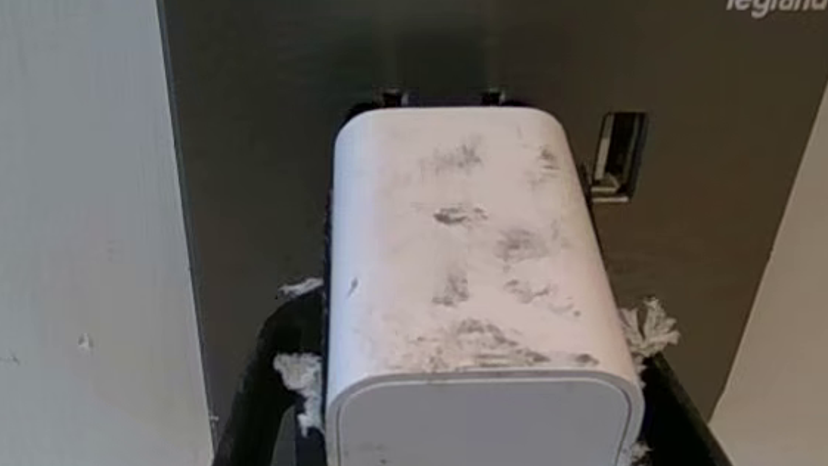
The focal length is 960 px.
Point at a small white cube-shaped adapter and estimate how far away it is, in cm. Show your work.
Position in the image: (480, 363)
Endpoints: (326, 391), (639, 391)
Size in the image = 639 - 326 = 313 px
Real size ≈ 2.8 cm
Depth = focal length · real size / size in the image = 960 · 2.8 / 313 = 8.6 cm
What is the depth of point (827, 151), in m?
0.133
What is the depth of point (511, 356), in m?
0.086
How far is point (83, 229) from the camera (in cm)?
13.9
